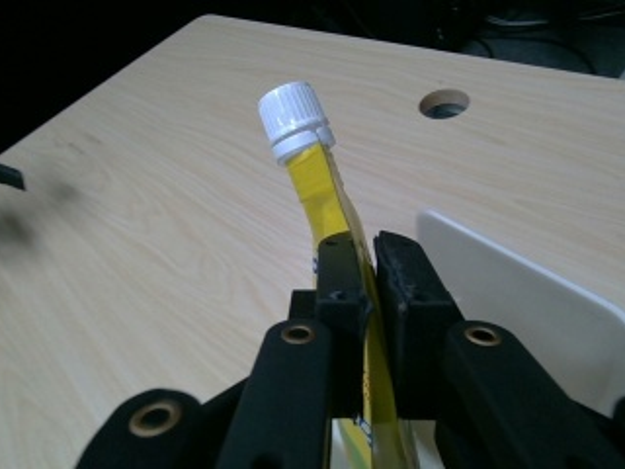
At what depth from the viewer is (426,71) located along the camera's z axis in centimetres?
46.4

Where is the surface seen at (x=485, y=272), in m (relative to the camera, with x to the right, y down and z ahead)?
(0.090, 0.020, 0.217)

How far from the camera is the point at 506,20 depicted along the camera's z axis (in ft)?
5.209

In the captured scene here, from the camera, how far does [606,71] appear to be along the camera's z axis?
1.360 m

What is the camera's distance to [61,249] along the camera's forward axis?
457mm

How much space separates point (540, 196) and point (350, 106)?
22.4 cm

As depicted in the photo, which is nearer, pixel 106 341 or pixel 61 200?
pixel 106 341

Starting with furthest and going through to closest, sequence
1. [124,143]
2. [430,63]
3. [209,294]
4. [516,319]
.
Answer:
[124,143]
[430,63]
[209,294]
[516,319]

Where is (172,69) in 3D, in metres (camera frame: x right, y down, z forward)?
(-0.215, -0.255, 0.659)

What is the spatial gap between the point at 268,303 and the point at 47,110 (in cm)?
76.6

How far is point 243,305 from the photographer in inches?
13.38

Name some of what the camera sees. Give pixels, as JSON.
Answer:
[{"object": "white screw cap", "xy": [295, 118]}, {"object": "yellow pouch", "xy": [334, 202]}]

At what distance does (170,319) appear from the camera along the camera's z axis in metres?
0.353

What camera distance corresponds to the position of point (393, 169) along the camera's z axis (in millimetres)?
386

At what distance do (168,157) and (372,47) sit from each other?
11.17 inches

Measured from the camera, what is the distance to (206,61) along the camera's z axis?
64.2 centimetres

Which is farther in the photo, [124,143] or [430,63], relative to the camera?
[124,143]

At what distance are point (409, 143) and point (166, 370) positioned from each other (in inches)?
11.31
